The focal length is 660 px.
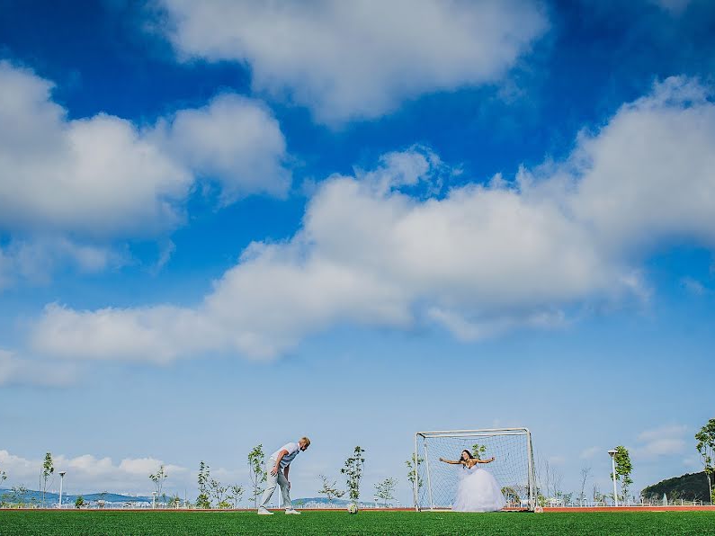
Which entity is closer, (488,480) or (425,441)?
(488,480)

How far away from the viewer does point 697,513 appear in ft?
45.2

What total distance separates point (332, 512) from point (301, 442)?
13.3 ft

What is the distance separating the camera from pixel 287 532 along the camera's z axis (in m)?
7.39

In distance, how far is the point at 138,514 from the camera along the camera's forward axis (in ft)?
45.4

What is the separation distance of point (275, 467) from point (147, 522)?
4.80 meters

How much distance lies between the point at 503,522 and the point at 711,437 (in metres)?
59.0

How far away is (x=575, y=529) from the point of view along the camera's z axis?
779cm

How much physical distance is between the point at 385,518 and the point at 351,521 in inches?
60.4

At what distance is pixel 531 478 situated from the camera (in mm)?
22500

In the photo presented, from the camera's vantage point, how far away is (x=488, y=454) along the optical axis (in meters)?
26.2

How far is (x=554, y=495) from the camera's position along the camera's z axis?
4783cm

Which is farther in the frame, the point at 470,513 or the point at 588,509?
the point at 588,509

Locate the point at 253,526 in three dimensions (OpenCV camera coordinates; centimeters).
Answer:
(-137, 340, 860)

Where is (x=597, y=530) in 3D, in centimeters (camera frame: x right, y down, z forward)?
(274, 300, 753)

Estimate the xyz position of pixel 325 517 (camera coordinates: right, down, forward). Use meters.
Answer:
(-0.60, 4.65, 12.19)

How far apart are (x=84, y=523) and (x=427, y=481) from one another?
17796 mm

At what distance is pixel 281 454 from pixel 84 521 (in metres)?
5.04

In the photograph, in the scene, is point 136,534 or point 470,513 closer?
point 136,534

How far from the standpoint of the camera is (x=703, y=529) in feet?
24.9

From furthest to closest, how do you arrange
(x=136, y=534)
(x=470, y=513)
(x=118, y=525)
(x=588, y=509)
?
1. (x=588, y=509)
2. (x=470, y=513)
3. (x=118, y=525)
4. (x=136, y=534)

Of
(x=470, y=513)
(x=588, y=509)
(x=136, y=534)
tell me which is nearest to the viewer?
(x=136, y=534)

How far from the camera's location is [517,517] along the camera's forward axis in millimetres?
12099
